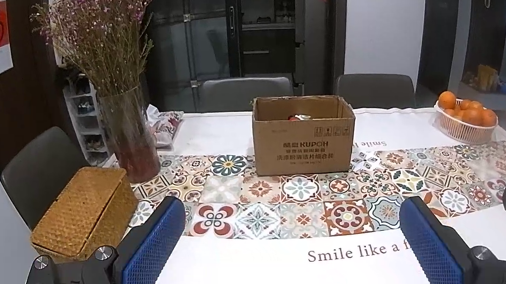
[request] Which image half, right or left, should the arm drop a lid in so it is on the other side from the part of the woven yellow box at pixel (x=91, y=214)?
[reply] right
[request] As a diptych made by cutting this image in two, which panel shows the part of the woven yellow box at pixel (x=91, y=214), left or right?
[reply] left
